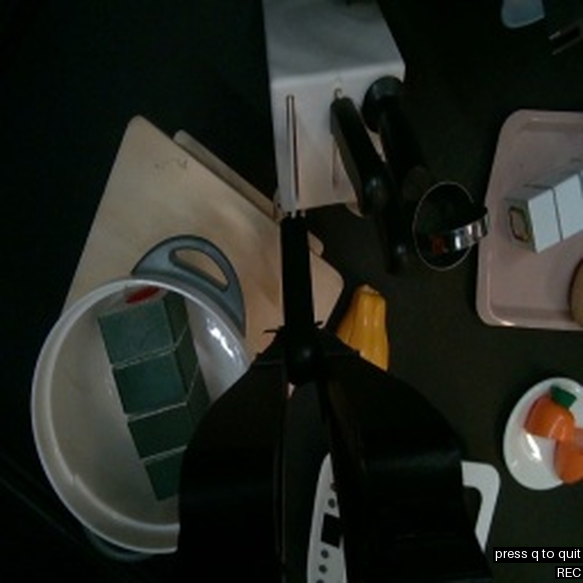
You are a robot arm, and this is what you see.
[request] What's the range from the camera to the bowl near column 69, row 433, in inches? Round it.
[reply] 8 in.
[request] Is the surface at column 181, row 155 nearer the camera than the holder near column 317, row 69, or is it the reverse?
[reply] The holder near column 317, row 69.
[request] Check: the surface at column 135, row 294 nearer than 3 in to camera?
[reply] No.
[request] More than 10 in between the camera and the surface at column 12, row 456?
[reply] Yes.
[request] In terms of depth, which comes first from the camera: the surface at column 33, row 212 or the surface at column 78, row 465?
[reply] The surface at column 78, row 465.
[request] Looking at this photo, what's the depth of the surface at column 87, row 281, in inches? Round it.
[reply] 9 in.
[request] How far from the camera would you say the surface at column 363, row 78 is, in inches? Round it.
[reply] 6 in.
